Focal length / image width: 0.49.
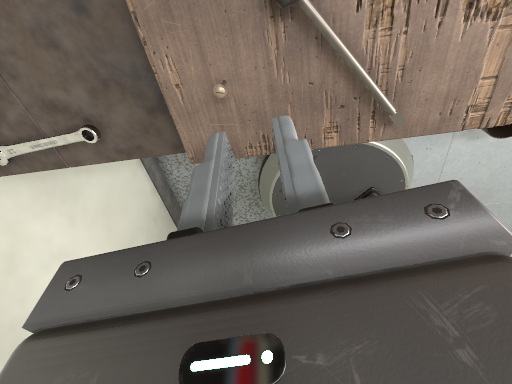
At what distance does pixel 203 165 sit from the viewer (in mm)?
122

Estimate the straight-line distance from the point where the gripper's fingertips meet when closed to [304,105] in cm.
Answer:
12.3

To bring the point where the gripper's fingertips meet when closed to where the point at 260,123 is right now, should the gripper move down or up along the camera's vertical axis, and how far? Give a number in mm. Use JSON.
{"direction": "up", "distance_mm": 40}

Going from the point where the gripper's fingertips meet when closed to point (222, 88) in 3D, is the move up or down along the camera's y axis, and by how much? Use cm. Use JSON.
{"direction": "up", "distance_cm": 5.6}

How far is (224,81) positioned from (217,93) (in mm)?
25

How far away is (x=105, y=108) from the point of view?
0.297m

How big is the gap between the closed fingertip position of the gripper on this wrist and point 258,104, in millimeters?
116

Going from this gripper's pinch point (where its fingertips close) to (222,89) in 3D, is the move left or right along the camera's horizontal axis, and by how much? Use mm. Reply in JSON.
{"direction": "left", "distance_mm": 26}

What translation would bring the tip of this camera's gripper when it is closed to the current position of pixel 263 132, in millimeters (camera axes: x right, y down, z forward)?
(10, -32, 121)

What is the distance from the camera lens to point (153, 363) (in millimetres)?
48

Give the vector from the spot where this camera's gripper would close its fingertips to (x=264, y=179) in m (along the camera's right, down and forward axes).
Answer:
(0.033, -0.015, 0.790)

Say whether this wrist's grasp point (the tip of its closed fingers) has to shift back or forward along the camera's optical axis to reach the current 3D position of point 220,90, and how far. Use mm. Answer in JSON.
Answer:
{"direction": "forward", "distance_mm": 67}

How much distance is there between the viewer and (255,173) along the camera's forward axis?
1187 mm

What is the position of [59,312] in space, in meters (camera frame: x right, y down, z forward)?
(-0.048, 0.030, 0.064)

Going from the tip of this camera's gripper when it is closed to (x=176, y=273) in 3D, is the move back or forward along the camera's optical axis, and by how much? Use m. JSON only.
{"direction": "back", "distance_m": 0.087}

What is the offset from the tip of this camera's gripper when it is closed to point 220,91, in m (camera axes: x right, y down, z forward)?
(-0.028, -0.054, 0.067)

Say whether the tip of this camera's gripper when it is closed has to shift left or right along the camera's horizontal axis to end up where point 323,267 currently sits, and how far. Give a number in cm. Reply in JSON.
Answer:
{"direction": "right", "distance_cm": 1.6}

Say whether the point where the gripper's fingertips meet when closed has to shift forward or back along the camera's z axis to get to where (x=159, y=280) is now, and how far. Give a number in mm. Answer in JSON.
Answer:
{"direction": "back", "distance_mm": 87}
